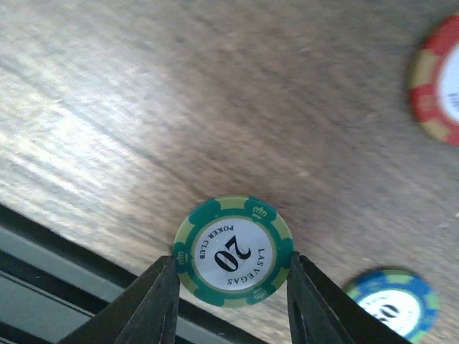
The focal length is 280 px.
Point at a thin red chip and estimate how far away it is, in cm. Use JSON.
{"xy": [434, 92], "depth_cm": 7.9}
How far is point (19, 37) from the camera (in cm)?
7.4
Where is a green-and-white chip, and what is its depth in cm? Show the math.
Pixel: (233, 244)
Edge pixels: (173, 251), (292, 251)
Size in the image = 292 - 173 = 119 px
Actual size ≈ 3.9 cm
Depth = focal length · actual size / size in the image = 280 · 3.9 / 119 = 9.2 cm
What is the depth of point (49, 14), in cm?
7.3
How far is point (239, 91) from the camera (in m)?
0.080
